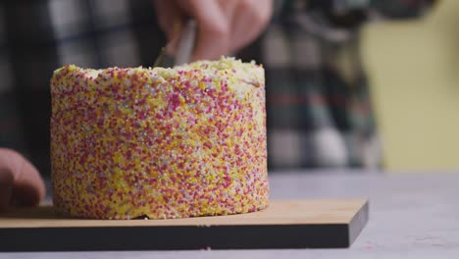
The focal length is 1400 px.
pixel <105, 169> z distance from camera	1047 millimeters.
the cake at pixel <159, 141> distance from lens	1037 millimeters.
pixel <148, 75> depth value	1038 millimeters.
